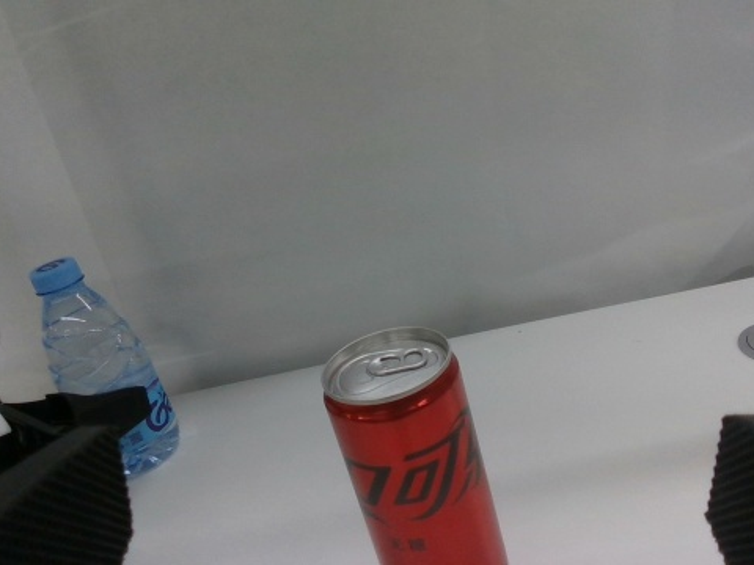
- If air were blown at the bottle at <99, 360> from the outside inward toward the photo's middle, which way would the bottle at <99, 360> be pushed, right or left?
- Right
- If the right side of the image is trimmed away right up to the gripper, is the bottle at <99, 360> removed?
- No
